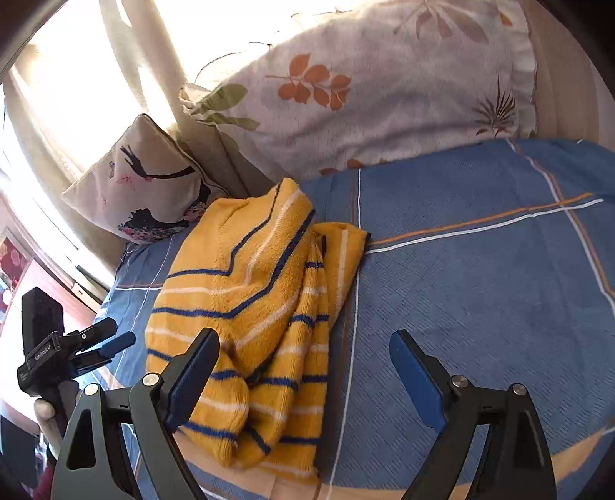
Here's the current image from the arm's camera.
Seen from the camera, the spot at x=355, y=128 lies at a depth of 245 millimetres.
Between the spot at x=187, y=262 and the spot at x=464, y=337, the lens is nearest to the spot at x=464, y=337.
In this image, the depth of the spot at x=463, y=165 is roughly 202 millimetres.
